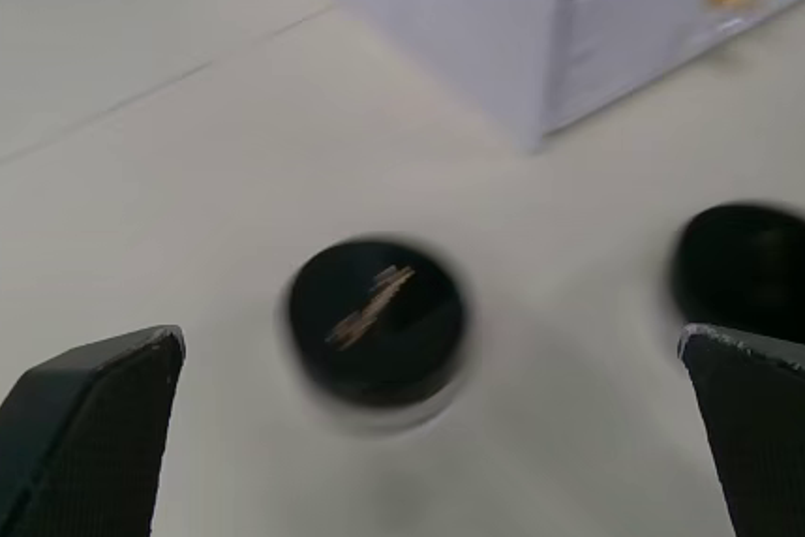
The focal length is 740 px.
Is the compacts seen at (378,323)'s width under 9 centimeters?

Yes

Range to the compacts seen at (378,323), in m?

The camera is 0.201 meters from the compacts seen at (378,323).

